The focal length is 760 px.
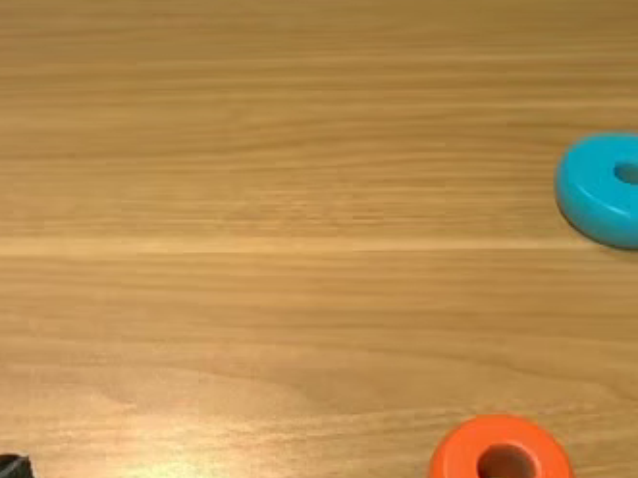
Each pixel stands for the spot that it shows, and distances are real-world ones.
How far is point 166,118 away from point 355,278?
0.486 ft

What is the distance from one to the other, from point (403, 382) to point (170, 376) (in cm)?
8.1

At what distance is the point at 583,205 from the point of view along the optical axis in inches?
12.01

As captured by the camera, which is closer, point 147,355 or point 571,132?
point 147,355

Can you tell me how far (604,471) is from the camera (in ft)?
0.755

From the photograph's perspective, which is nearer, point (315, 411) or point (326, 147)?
point (315, 411)

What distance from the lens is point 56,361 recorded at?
0.275m

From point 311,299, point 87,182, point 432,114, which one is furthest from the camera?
point 432,114

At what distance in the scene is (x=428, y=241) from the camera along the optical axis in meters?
0.313

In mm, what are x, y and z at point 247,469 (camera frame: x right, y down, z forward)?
(-22, 72, 238)

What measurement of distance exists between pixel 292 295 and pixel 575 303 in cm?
10.9

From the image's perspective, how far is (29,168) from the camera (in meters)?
0.361

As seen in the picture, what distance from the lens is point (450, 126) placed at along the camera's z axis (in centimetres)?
37.5

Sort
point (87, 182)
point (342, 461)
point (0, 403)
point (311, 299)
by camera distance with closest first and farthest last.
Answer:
point (342, 461), point (0, 403), point (311, 299), point (87, 182)

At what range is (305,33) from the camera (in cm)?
45.2

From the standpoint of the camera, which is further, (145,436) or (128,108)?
(128,108)

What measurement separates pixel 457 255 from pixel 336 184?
69 mm

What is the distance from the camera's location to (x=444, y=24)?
17.99 inches

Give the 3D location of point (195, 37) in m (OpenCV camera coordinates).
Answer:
(-0.071, -0.118, 0.451)

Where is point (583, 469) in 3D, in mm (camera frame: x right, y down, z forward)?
(83, 73, 231)

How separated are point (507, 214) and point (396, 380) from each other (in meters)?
0.103

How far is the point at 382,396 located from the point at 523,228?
0.348 ft

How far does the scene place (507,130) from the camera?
37.2cm
